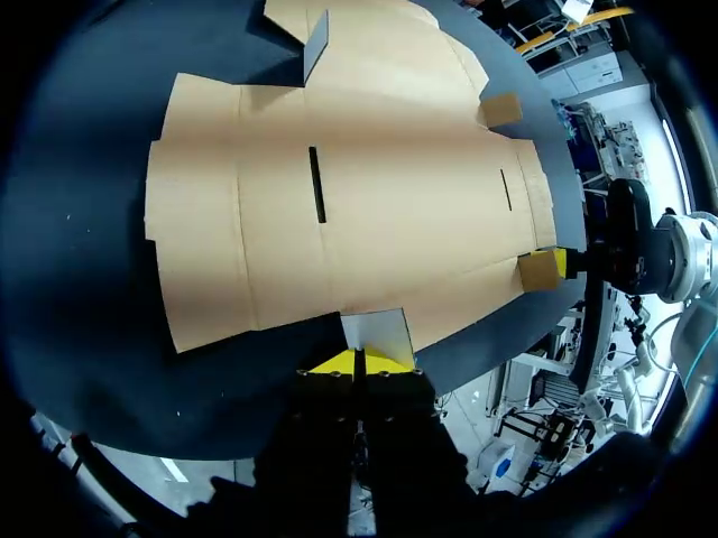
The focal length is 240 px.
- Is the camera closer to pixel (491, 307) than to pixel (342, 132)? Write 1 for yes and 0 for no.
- 0
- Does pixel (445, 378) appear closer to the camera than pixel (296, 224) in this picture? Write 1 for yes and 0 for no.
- 0
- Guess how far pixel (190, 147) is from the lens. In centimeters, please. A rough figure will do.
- about 9 cm
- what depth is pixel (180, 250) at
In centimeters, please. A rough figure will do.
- about 9 cm
